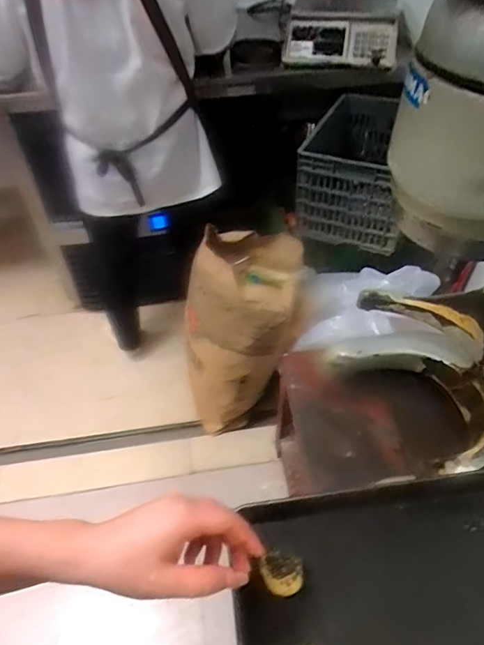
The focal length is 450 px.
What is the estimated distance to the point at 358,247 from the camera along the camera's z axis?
4.384 ft

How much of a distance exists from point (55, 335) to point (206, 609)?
109.9 cm

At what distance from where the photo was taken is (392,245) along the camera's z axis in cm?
128.7

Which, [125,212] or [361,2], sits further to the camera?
[361,2]

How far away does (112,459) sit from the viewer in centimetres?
141.6

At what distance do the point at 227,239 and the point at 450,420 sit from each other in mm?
733

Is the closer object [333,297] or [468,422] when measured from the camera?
[468,422]

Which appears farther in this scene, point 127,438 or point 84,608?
point 127,438

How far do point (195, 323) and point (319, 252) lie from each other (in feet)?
1.431

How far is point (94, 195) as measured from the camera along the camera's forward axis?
115.7 centimetres

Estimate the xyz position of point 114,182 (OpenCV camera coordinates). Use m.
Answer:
(-0.321, -0.354, 1.138)

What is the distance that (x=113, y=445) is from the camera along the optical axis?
4.703ft

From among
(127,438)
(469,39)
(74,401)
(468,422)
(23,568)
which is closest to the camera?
(23,568)

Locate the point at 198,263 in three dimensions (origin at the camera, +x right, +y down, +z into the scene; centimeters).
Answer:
(-12.2, -16.6, 127.0)

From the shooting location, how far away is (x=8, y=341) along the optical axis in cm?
170.5

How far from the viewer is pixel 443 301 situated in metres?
0.909

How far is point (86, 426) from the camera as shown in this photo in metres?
1.642

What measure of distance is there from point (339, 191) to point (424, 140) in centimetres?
78.5

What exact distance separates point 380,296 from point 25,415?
1321 millimetres

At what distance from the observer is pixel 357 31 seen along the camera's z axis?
1.484 metres

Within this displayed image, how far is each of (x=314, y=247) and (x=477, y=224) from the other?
90.5 centimetres

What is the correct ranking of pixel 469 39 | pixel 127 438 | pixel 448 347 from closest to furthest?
pixel 469 39 → pixel 448 347 → pixel 127 438

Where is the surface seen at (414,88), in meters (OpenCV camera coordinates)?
(0.174, -0.235, 0.456)
